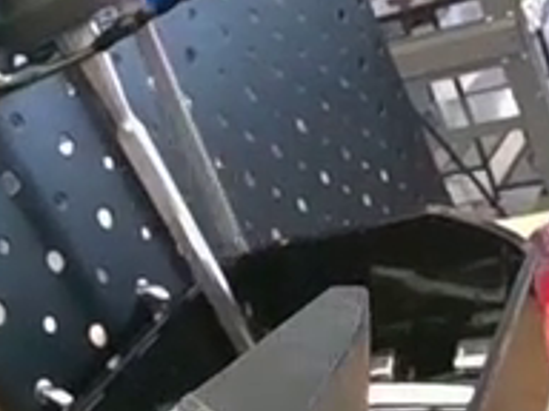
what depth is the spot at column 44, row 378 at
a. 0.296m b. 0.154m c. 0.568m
a
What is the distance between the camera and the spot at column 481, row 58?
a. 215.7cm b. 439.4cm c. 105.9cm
a
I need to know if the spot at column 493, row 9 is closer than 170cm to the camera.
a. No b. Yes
a
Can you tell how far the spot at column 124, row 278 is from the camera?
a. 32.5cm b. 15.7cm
a
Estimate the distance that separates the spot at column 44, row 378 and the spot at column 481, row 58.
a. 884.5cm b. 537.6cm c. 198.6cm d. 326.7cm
c
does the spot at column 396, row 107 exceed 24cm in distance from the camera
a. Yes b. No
a
